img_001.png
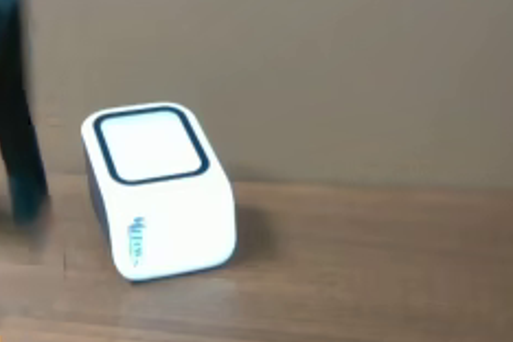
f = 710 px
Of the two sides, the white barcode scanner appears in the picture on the left.
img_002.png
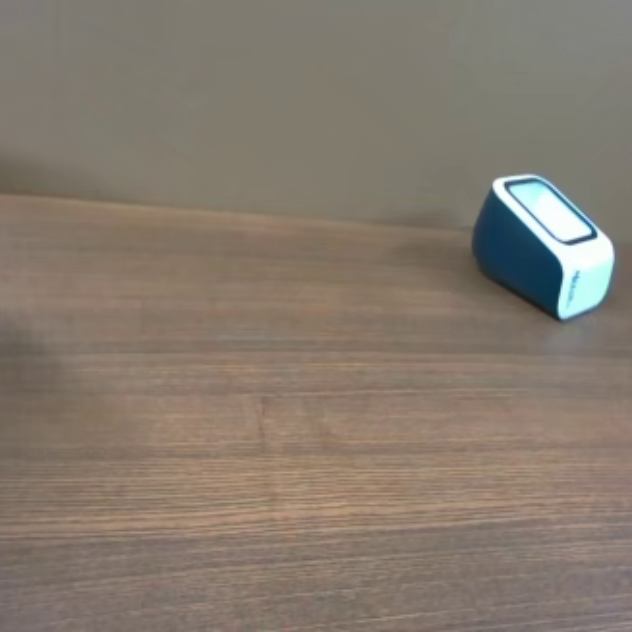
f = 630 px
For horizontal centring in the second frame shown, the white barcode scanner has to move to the left.
